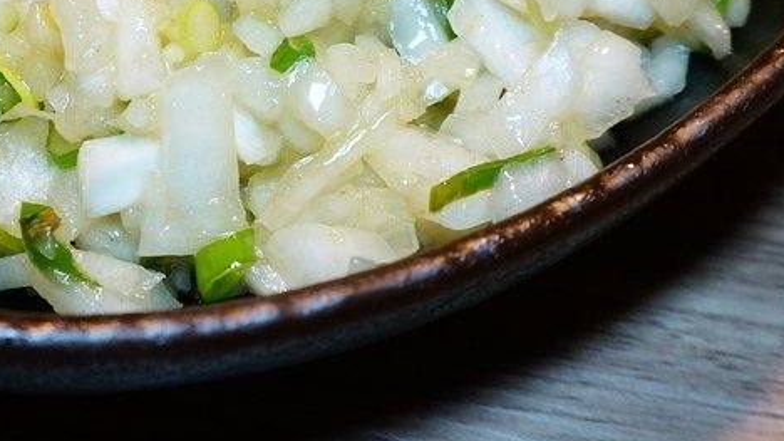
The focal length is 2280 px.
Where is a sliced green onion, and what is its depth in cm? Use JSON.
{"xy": [478, 178], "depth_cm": 22.1}
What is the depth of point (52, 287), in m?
0.222
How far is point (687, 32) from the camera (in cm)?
24.4
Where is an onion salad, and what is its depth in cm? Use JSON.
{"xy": [309, 14], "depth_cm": 23.1}
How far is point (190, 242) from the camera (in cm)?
22.2
